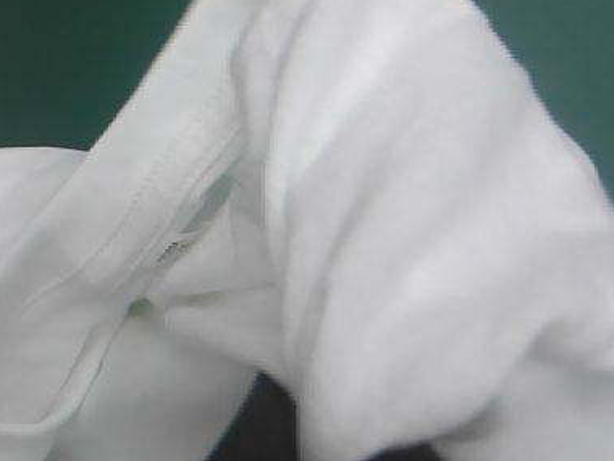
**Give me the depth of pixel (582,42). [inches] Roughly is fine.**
13 in.

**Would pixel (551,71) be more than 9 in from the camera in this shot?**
Yep.

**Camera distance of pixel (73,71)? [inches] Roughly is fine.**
14 in.

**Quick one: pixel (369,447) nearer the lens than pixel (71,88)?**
Yep.

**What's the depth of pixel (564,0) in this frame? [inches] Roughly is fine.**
13 in.

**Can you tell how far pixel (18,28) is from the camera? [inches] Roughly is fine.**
14 in.

